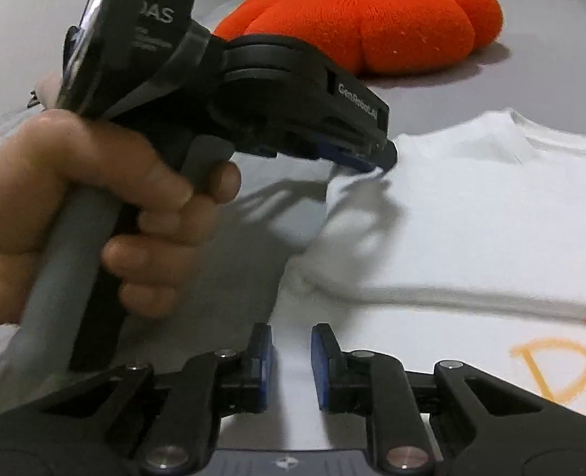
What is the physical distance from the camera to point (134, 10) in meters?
0.11

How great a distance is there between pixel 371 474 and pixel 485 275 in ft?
0.44

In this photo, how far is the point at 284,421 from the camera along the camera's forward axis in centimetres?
12.7

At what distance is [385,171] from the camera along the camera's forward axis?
9.32 inches

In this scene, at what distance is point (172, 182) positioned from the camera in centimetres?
15.3

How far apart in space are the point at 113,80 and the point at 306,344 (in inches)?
4.69

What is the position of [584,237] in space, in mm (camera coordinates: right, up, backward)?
(144, 0, -166)

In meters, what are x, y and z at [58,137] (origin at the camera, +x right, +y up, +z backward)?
(-0.086, 0.037, -0.129)

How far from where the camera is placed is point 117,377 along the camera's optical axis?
0.266 ft

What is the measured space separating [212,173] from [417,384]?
0.13 metres

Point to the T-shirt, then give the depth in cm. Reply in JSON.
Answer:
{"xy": [531, 233], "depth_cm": 17.7}

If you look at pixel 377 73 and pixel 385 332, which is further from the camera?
pixel 377 73

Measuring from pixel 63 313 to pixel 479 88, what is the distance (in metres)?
0.38

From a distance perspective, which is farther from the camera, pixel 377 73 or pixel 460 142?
pixel 377 73

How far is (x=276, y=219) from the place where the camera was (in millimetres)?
236

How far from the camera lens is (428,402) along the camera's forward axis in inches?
3.40

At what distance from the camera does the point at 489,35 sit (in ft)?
1.35

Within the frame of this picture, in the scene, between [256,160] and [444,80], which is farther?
[444,80]
